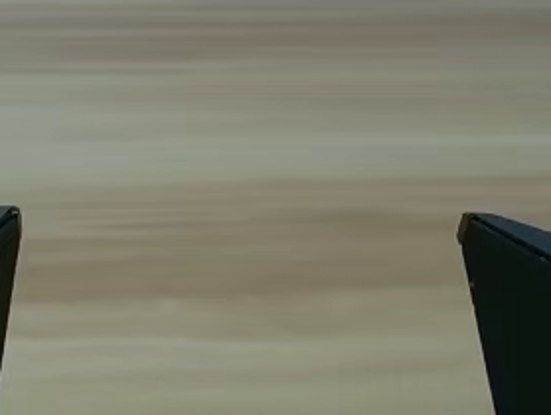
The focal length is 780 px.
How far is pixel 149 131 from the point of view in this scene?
1.021 feet

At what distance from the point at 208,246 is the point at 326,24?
0.183 m

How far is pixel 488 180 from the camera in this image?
31.6 cm

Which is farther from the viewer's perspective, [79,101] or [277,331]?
[79,101]

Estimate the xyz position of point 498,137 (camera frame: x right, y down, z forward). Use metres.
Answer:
(0.093, -0.030, 0.341)

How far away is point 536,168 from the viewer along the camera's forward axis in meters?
0.326

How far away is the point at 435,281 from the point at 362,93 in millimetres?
118

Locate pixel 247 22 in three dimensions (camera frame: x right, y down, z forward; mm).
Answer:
(-15, -93, 394)

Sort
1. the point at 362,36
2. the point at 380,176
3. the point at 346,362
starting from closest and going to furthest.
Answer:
the point at 346,362 < the point at 380,176 < the point at 362,36

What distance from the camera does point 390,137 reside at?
0.332m

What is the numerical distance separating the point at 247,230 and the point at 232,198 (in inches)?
0.70

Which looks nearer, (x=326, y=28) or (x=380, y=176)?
(x=380, y=176)

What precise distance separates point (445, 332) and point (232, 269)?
68mm

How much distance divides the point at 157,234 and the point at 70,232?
0.096 ft

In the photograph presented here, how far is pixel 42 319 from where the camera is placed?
225 mm

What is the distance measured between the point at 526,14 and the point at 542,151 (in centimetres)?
12.9

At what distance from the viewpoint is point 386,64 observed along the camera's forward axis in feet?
1.240

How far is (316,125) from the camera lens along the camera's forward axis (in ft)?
1.084

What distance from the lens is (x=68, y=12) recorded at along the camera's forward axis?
0.384 meters

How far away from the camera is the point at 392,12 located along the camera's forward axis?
41.9 centimetres

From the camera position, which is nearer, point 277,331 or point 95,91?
point 277,331

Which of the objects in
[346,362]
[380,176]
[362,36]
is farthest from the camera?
[362,36]

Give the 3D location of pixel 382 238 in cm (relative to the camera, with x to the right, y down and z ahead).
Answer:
(3.6, 1.1, 27.8)
